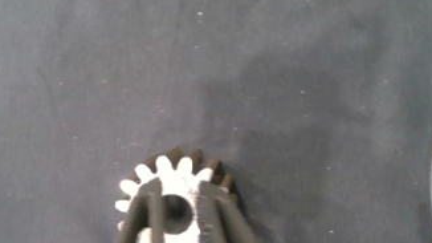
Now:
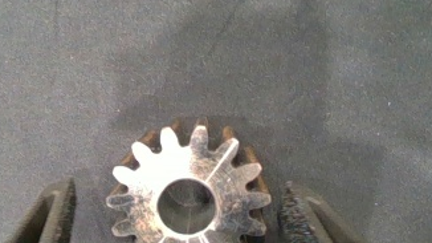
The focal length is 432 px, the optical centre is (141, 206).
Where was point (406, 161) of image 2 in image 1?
[338, 129]
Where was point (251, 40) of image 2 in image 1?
[188, 85]
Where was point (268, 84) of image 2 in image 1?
[212, 110]
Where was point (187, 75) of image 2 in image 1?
[154, 123]
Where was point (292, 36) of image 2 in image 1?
[216, 72]
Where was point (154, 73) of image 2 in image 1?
[132, 130]
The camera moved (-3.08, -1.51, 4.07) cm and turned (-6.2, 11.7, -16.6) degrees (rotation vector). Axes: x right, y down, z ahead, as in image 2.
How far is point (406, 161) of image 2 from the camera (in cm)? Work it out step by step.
Match in image 1: (338, 129)
Lens distortion: small
With the camera's turn undone = (338, 129) rotated by (6.2, -11.7, 16.6) degrees = (262, 132)
Parallax in x = 262 − 406 = -144 px
Pixels from centre = 262 − 141 = 121 px
Depth = (focal length × move right − pixels from centre × move ahead) ÷ parallax = (432 × (-3.08) − 121 × 4.07) ÷ (-144) = (-1330.56 − 492.47) ÷ (-144) = -1823.03 ÷ (-144) = 12.7 cm
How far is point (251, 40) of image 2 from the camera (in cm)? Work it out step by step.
Match in image 1: (188, 85)
Lens distortion: small
With the camera's turn undone = (188, 85) rotated by (6.2, -11.7, 16.6) degrees = (141, 41)
Parallax in x = 141 − 251 = -110 px
Pixels from centre = 141 − 141 = 0 px
Depth = (focal length × move right − pixels from centre × move ahead) ÷ parallax = (432 × (-3.08) − 0 × 4.07) ÷ (-110) = (-1330.56 − 0) ÷ (-110) = -1330.56 ÷ (-110) = 12.1 cm
